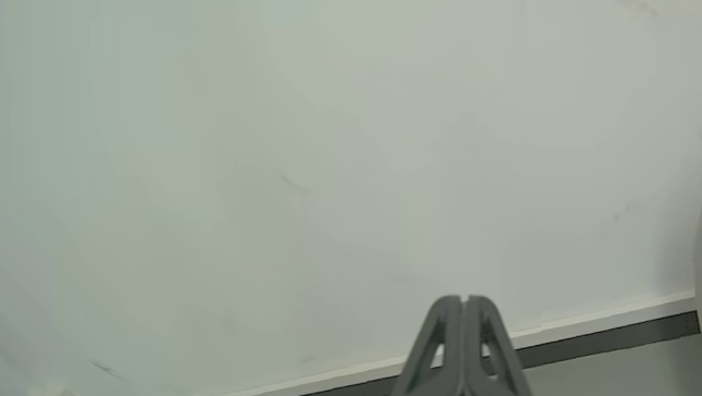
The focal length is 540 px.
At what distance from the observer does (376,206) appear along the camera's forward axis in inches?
25.90

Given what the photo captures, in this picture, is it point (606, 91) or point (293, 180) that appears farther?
point (293, 180)

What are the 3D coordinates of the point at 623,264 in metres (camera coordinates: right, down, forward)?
(0.331, 0.077, 0.604)

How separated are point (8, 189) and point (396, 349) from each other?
542 mm

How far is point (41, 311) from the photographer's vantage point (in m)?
0.891

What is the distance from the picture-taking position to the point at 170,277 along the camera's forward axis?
795 millimetres

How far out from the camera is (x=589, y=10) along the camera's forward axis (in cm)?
49.9

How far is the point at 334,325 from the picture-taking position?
76.5 cm

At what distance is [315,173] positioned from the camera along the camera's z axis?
660mm

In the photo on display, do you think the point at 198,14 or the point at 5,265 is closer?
the point at 198,14

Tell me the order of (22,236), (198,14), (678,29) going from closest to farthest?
(678,29)
(198,14)
(22,236)

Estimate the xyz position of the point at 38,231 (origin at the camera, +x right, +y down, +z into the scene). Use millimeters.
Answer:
(-412, 49, 812)

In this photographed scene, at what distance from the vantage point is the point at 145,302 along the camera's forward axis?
830 millimetres

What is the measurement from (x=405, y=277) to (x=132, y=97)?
37.2 cm

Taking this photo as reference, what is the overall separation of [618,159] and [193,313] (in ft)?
2.025

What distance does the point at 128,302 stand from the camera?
2.746ft

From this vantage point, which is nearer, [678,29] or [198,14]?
[678,29]

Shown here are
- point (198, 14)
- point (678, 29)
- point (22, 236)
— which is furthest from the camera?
point (22, 236)

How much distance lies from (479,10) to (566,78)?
4.29 inches

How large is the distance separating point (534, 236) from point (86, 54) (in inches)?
21.06

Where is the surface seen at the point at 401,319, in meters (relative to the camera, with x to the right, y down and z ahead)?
(0.067, 0.166, 0.729)

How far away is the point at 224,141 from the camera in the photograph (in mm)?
673

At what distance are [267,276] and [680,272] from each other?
53.7 centimetres
